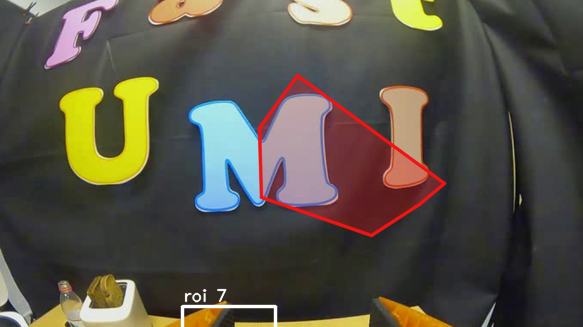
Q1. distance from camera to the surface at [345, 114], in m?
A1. 0.695 m

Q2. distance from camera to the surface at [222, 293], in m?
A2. 0.644 m

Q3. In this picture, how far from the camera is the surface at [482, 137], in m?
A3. 0.650 m

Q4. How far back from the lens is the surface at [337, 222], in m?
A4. 0.681 m

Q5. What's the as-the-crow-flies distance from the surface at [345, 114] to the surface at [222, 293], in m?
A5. 0.631 m

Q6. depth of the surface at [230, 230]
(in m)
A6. 0.655 m

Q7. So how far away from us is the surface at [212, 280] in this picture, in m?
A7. 0.643 m

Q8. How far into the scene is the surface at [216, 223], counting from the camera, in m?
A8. 0.652 m

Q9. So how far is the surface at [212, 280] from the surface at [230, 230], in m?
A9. 0.168 m

